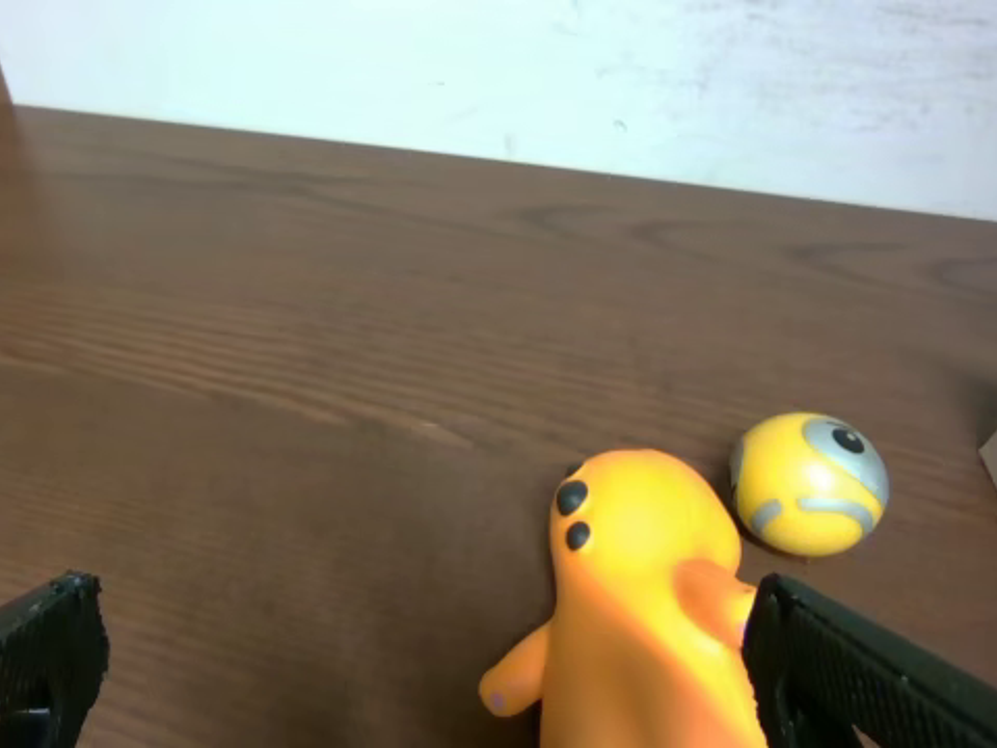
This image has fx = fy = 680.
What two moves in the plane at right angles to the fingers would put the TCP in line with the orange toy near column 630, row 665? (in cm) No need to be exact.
Right by 6 centimeters and down by 8 centimeters
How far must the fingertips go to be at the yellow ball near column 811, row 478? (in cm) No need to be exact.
22 centimeters
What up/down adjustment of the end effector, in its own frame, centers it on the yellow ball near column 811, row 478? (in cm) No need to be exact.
Down by 7 centimeters
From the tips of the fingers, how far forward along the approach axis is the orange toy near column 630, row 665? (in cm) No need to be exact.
6 centimeters
